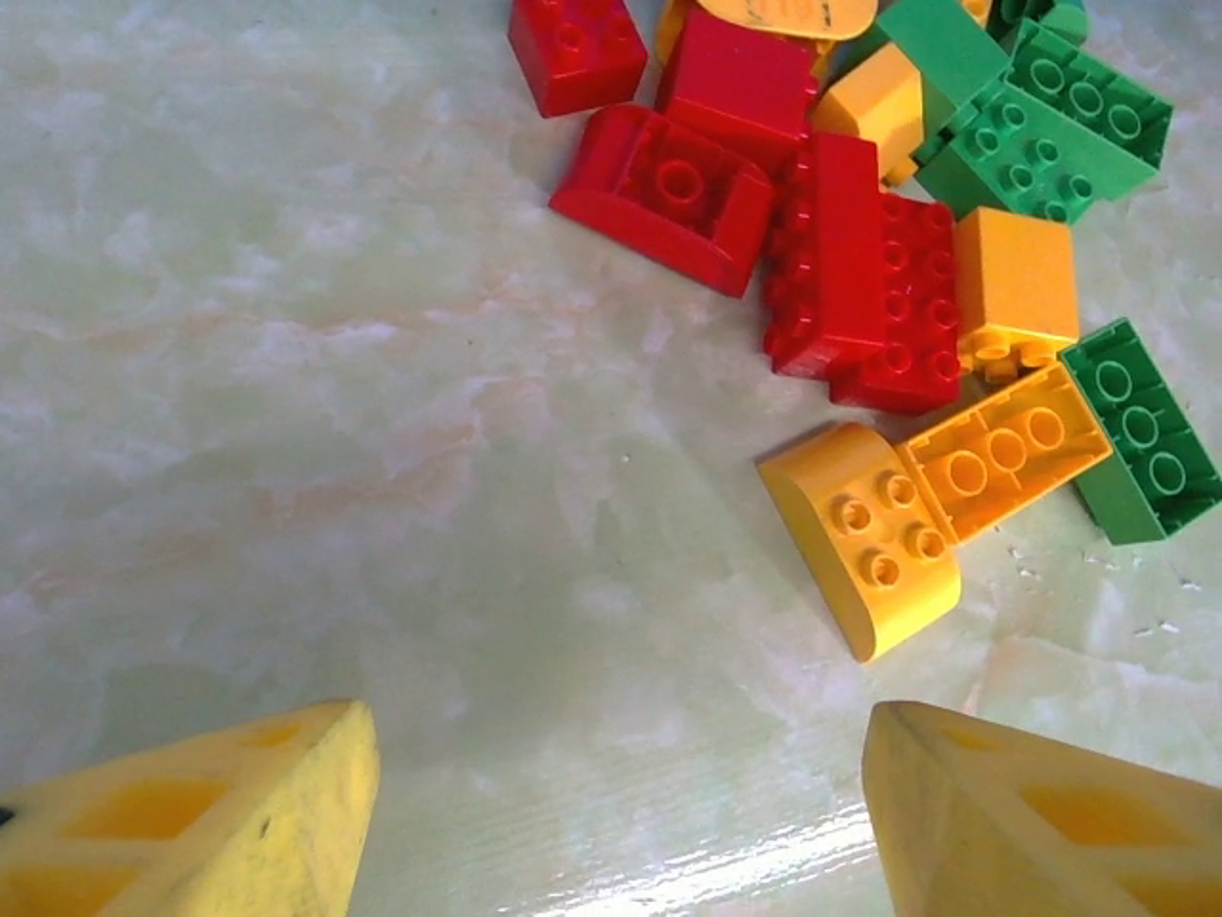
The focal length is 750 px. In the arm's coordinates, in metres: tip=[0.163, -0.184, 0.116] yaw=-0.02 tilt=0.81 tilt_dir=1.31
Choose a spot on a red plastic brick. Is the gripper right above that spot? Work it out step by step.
Red plastic brick: pixel (579, 48)
Where the gripper would land: (519, 677)
Error right in the image: about 0.005 m
Error up in the image: about 0.171 m
Image right, in the arm's axes = (cos(yaw), sin(yaw)) = (cos(-0.02), sin(-0.02)) = (1.000, -0.020)
Image up, in the arm's axes = (-sin(yaw), cos(yaw)) = (0.020, 1.000)
Move = error right * image right + error up * image up = 0.005 * (1.000, -0.020) + 0.171 * (0.020, 1.000) = (0.008, 0.171) m
Target = tip + move = (0.163, -0.184) + (0.008, 0.171) = (0.171, -0.013) m
Length of the move = sqrt(0.008^2 + 0.171^2) = 0.171 m
Lined up (within 0.02 m)? 0.171 >= 0.02, so no
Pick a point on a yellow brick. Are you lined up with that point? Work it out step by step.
Yellow brick: pixel (846, 497)
Where the gripper would land: (519, 677)
Error right in the image: about 0.082 m
Error up in the image: about 0.048 m
Image right, in the arm's axes = (cos(yaw), sin(yaw)) = (cos(-0.02), sin(-0.02)) = (1.000, -0.020)
Image up, in the arm's axes = (-sin(yaw), cos(yaw)) = (0.020, 1.000)
Move = error right * image right + error up * image up = 0.082 * (1.000, -0.020) + 0.048 * (0.020, 1.000) = (0.083, 0.046) m
Target = tip + move = (0.163, -0.184) + (0.083, 0.046) = (0.246, -0.138) m
Length of the move = sqrt(0.083^2 + 0.046^2) = 0.095 m
Lined up (within 0.02 m)? 0.095 >= 0.02, so no
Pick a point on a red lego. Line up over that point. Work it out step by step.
Red lego: pixel (739, 85)
Where the gripper would land: (519, 677)
Error right in the image: about 0.050 m
Error up in the image: about 0.161 m
Image right, in the arm's axes = (cos(yaw), sin(yaw)) = (cos(-0.02), sin(-0.02)) = (1.000, -0.020)
Image up, in the arm's axes = (-sin(yaw), cos(yaw)) = (0.020, 1.000)
Move = error right * image right + error up * image up = 0.050 * (1.000, -0.020) + 0.161 * (0.020, 1.000) = (0.053, 0.160) m
Target = tip + move = (0.163, -0.184) + (0.053, 0.160) = (0.216, -0.024) m
Length of the move = sqrt(0.053^2 + 0.160^2) = 0.169 m
Already lined up (within 0.02 m)? 0.169 >= 0.02, so no
